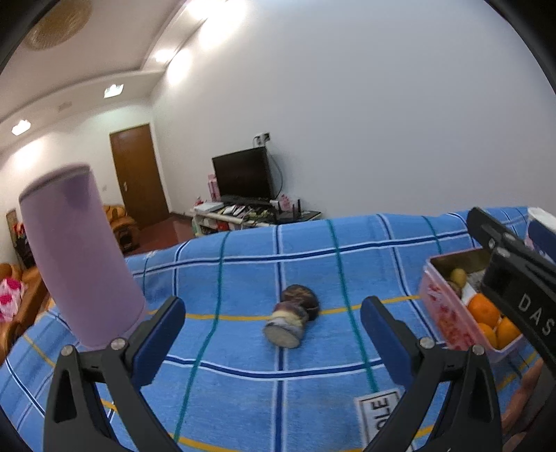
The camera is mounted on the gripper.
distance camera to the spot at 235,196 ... 2.03 meters.
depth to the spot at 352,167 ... 1.27 meters.
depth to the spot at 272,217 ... 1.52 meters.
